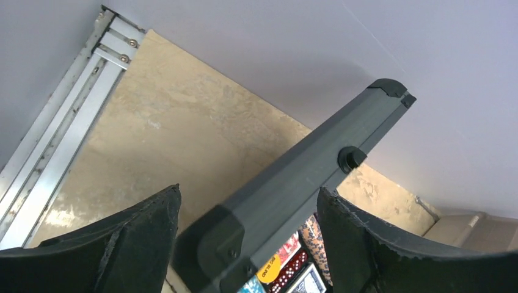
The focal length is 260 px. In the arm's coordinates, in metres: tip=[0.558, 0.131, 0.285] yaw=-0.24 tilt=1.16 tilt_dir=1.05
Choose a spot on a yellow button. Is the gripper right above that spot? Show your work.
Yellow button: pixel (272, 268)
Spot straight below the gripper: (222, 195)
Offset right in the picture ≈ 0.187 m
Offset up in the picture ≈ -0.099 m
Picture right, in the arm's axes = (cos(yaw), sin(yaw)) = (cos(-0.24), sin(-0.24)) = (0.971, -0.238)
Picture up, in the arm's axes = (-sin(yaw), cos(yaw)) = (0.238, 0.971)
Move = offset right × picture right + offset up × picture up = 0.187 × (0.971, -0.238) + (-0.099) × (0.238, 0.971) = (0.158, -0.141) m
Target = tip + move = (0.558, 0.131) + (0.158, -0.141) = (0.716, -0.010) m
Distance to move = √(0.158² + (-0.141)²) = 0.212 m
Lined up (within 0.02 m)? 0.212 ≥ 0.02, so no
